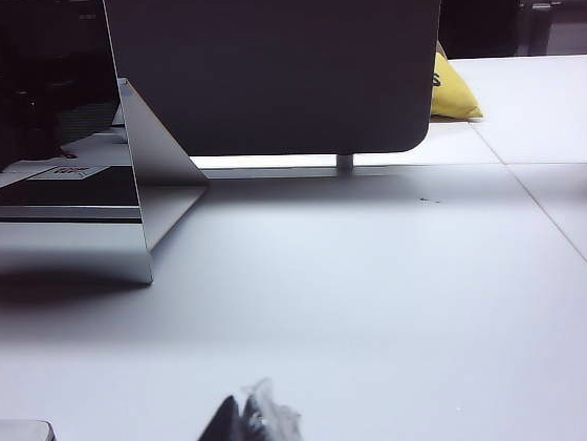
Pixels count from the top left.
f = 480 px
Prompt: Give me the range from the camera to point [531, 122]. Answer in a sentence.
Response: Point [531, 122] lies at roughly 80.2 cm from the camera.

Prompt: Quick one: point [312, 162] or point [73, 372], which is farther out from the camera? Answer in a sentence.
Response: Of point [73, 372] and point [312, 162], the more remote from the camera is point [312, 162].

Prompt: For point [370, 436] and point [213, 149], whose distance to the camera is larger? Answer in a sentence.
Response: Of point [370, 436] and point [213, 149], the more remote from the camera is point [213, 149].

